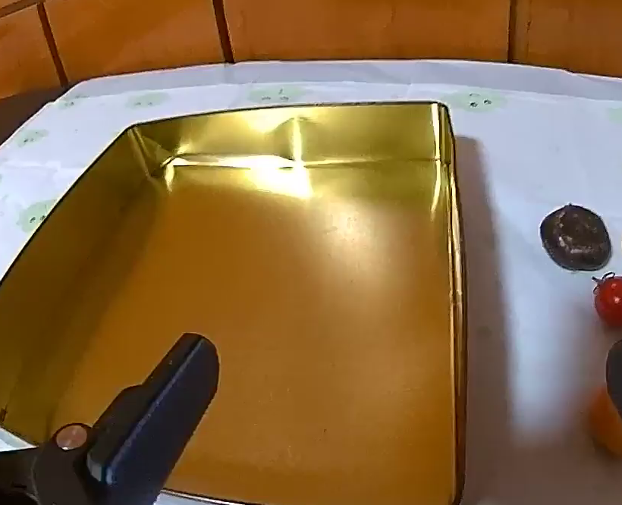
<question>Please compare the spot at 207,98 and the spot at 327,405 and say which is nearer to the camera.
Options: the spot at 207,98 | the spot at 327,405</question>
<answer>the spot at 327,405</answer>
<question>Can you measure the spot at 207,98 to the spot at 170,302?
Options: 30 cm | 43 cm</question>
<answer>30 cm</answer>
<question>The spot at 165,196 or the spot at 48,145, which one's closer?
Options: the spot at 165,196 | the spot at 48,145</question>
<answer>the spot at 165,196</answer>
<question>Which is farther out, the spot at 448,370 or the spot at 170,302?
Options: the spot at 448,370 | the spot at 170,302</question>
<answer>the spot at 170,302</answer>
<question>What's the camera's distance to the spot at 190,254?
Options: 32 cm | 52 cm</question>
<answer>32 cm</answer>
